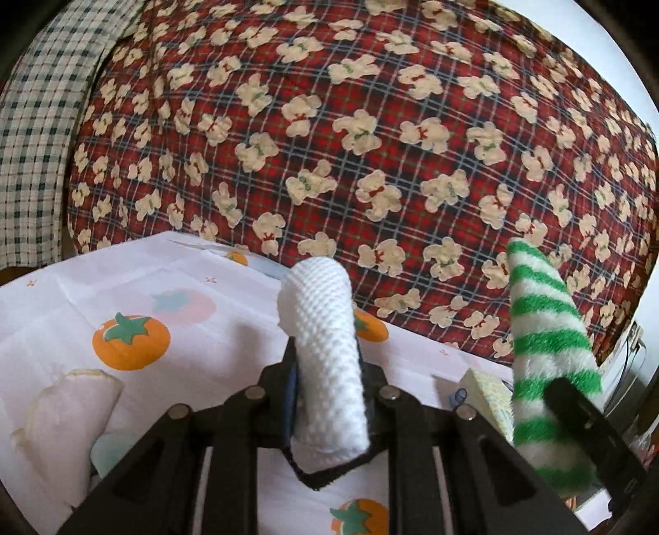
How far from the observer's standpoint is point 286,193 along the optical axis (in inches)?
14.81

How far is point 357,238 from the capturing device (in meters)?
0.39

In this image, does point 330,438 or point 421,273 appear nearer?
point 330,438

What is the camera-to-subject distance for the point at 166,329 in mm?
225

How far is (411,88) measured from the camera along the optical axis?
282mm

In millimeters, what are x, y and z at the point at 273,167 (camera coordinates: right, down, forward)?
(-77, -182, 367)

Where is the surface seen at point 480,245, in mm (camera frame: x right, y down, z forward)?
(258, -59, 349)

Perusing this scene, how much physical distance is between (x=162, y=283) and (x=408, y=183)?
37.8 centimetres

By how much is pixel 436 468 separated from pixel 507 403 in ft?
0.84

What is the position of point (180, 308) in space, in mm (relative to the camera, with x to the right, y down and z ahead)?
(-171, 31, 268)

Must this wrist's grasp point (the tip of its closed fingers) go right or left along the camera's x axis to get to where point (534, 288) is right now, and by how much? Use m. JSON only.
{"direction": "right", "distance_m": 0.145}

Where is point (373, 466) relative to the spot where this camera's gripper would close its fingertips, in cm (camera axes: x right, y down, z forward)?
(4.3, 11.7, 3.4)

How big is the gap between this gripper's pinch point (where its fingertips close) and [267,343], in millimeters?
162

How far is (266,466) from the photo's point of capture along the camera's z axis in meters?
0.14

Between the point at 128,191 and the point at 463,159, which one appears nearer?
the point at 463,159

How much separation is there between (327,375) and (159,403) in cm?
15.8

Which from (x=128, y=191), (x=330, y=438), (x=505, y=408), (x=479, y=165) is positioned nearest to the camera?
(x=330, y=438)

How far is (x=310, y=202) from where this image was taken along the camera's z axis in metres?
0.38

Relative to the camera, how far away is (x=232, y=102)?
336 millimetres

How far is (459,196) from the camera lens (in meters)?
0.33

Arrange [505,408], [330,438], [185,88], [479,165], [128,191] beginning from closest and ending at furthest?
[330,438] → [505,408] → [479,165] → [185,88] → [128,191]

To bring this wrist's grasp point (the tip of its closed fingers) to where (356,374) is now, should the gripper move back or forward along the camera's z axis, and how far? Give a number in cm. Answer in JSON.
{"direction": "back", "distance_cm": 4.7}

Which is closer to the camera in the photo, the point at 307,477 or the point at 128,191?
the point at 307,477

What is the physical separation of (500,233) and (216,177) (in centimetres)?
50.1

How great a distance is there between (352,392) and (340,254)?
33.8cm

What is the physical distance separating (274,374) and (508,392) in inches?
11.85

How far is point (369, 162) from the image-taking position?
1.109 ft
